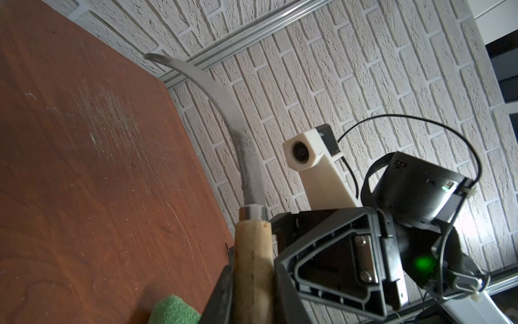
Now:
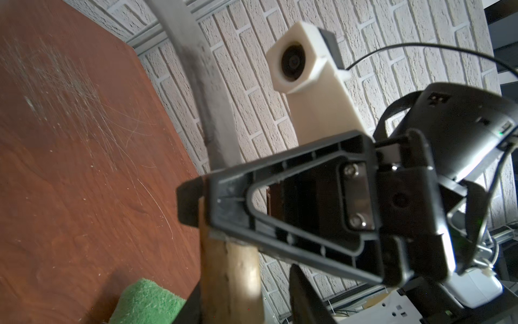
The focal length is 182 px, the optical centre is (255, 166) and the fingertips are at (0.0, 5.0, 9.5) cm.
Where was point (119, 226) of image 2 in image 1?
[151, 245]
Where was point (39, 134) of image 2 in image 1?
[98, 164]
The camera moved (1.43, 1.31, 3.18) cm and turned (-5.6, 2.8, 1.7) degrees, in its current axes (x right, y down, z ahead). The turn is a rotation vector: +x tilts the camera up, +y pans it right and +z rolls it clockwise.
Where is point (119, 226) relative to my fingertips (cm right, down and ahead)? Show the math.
In image 1: (151, 245)
Lens distortion: small
Corrected for the turn = (151, 245) rotated by (5.6, -2.8, -1.7) degrees = (145, 230)
Disparity in x = 145 - 119 = 26 px
Pixels from centre = 145 - 255 = -110 px
Depth = (focal length * move right - pixels from centre * move ahead) / disparity = (182 * 1.43 - (-110) * 3.18) / 26 = (260.26 - (-349.8)) / 26 = 610.06 / 26 = 23.5 cm
Right of the camera: about -17.5 cm
Down from the camera: about 7.2 cm
From the fingertips = (right, down, depth) - fingertips = (-17.5, 7.2, 23.5) - (0.0, 5.0, 9.5) = (-17.5, 2.2, 14.0) cm
Would closing now pinch that exact spot? no
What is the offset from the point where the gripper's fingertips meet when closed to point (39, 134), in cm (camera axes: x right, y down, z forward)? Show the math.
In image 1: (98, 164)
Lens distortion: small
Corrected for the turn = (98, 164) rotated by (5.6, -2.8, -1.7) degrees = (81, 151)
Disparity in x = 81 - 39 = 42 px
Pixels from centre = 81 - 255 = -174 px
Depth = (focal length * move right - pixels from centre * move ahead) / disparity = (182 * 1.43 - (-174) * 3.18) / 42 = (260.26 - (-553.32)) / 42 = 813.58 / 42 = 19.4 cm
Right of the camera = (x - centre x) * depth / focal length = (39 - 255) * 19.4 / 182 = -23.0 cm
Down from the camera = (y - centre y) * depth / focal length = (134 - 166) * 19.4 / 182 = -3.4 cm
From the fingertips = (right, down, depth) - fingertips = (-23.0, -3.4, 19.4) - (0.0, 5.0, 9.5) = (-23.0, -8.4, 9.9) cm
Would closing now pinch that exact spot? no
